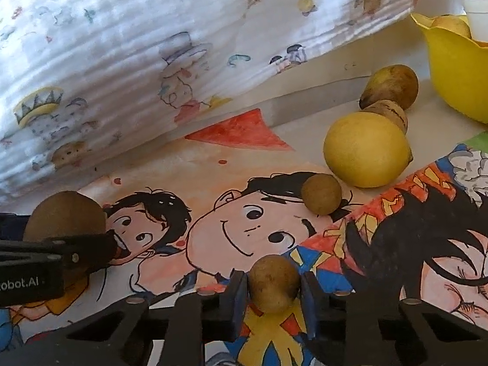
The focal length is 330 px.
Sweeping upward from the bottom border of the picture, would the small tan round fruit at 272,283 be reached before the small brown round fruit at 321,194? yes
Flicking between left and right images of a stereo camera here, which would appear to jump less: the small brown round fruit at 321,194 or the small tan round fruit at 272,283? the small brown round fruit
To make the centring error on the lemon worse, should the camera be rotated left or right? left
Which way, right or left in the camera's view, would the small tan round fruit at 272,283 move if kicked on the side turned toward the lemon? left
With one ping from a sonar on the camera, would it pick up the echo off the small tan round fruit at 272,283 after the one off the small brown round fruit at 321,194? no
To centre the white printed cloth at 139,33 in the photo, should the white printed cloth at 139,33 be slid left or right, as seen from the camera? right
